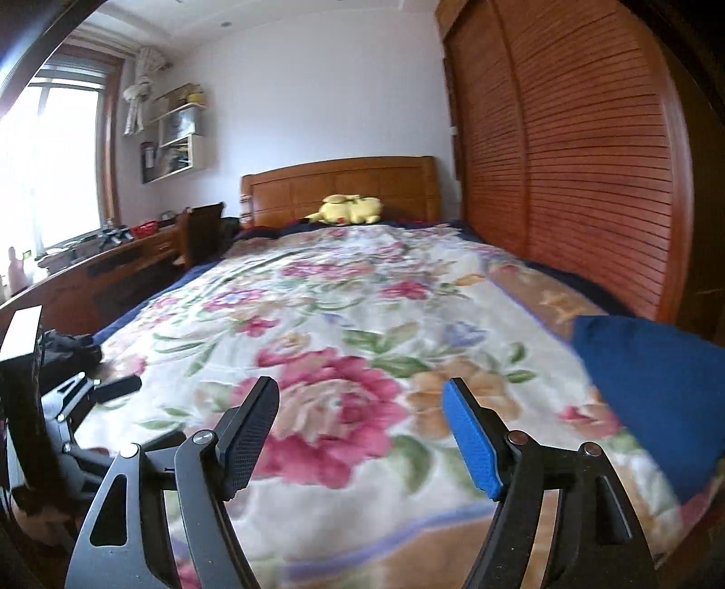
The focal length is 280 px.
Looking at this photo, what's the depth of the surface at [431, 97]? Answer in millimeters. About 1698 millimeters from the camera.
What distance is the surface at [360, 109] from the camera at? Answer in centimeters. Around 175 centimeters.
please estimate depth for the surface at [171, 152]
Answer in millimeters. 1694 millimeters.
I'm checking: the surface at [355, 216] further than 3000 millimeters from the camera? Nope
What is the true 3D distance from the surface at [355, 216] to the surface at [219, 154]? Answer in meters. roughly 1.34 meters
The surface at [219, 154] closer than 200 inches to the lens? Yep
